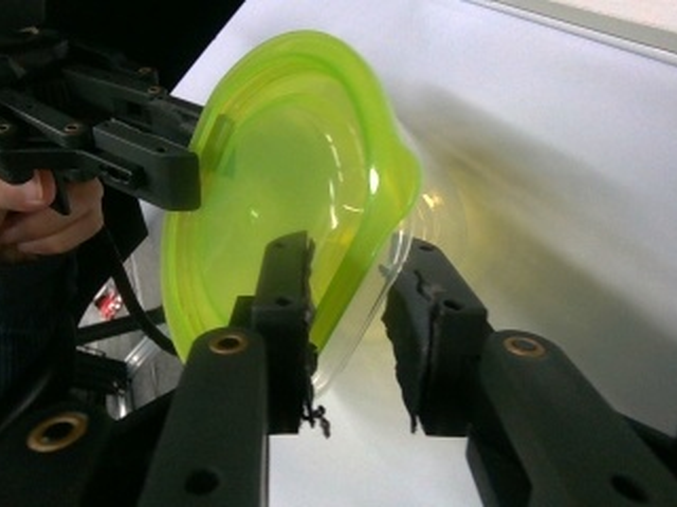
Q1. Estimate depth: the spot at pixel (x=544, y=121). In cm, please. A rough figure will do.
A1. 16 centimeters

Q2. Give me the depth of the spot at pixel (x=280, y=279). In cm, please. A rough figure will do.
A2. 9 centimeters

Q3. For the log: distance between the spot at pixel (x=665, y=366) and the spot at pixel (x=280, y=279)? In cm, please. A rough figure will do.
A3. 10 centimeters

